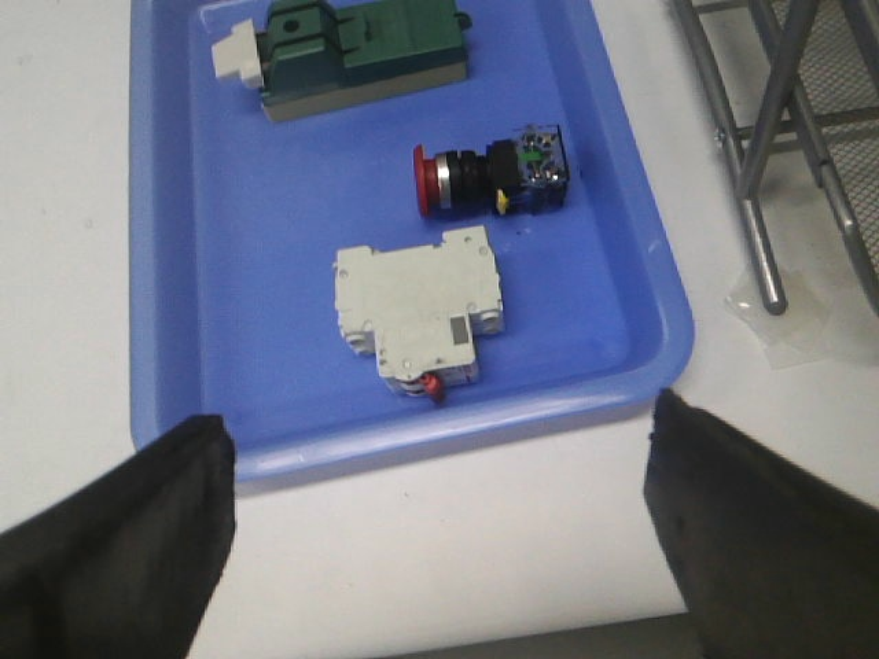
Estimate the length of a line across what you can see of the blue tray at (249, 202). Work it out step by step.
True size ~ 26.8 cm
Opposite edges: (131, 239), (665, 239)
Size in pixels = 665 - 131 = 534 px
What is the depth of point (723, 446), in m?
0.091
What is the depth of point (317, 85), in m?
0.379
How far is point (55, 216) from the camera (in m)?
0.397
